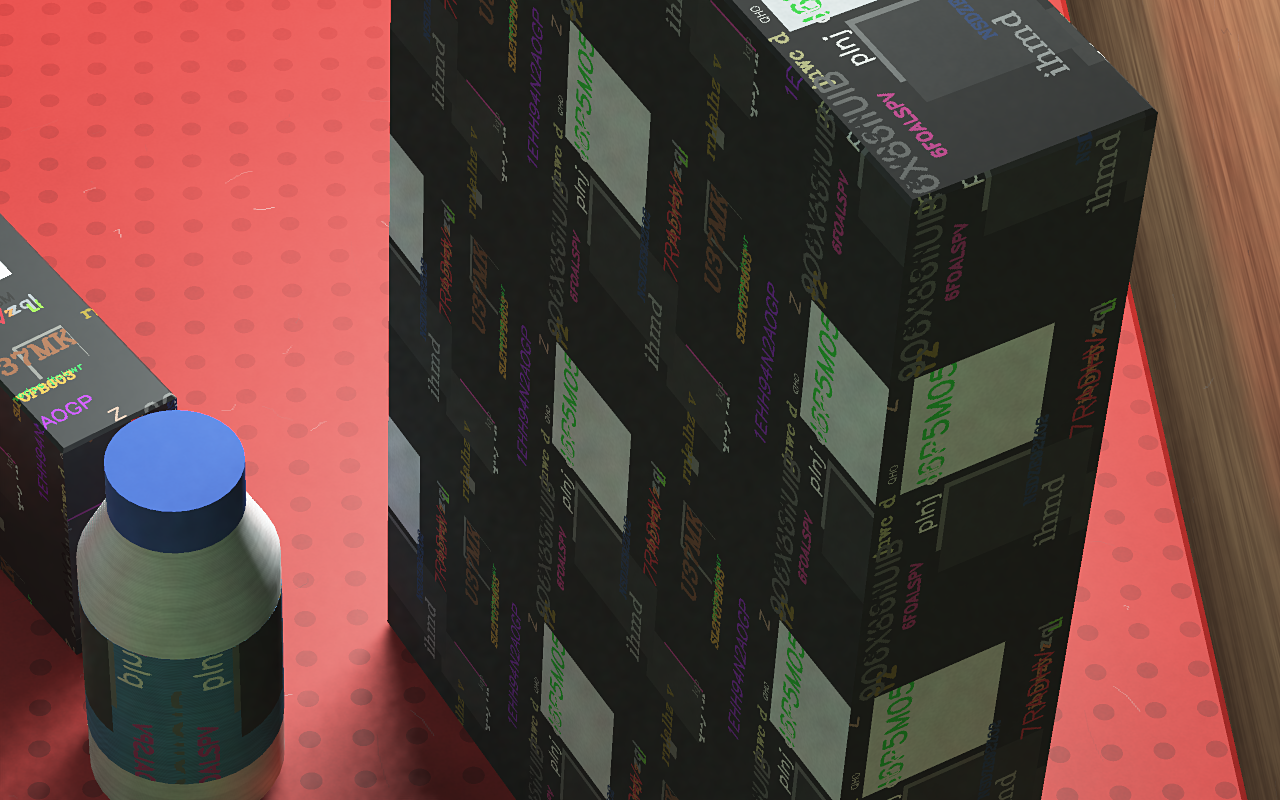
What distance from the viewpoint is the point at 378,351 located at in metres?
1.111

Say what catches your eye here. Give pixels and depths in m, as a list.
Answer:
- bottle [181, 618]: 0.954 m

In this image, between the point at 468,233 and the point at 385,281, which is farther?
the point at 385,281

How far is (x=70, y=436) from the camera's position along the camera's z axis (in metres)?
0.990

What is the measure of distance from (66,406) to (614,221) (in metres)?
0.196

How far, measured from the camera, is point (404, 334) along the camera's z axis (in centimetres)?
97.0

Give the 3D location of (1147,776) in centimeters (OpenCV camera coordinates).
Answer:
(11.7, 8.7, 102.5)

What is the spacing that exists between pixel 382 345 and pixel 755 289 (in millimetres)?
320

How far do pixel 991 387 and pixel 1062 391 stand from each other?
0.061 ft

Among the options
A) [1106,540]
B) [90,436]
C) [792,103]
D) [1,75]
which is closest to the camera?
[792,103]

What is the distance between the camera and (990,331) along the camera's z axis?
775 mm

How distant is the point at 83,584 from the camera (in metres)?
0.963

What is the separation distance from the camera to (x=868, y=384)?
77.6 centimetres

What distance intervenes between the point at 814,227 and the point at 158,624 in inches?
9.36

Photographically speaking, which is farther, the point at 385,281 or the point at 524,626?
the point at 385,281

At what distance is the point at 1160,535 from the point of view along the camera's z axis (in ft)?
3.538

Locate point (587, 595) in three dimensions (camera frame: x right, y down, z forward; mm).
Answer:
(-11, 41, 928)

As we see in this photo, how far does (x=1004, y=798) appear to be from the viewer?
882 millimetres
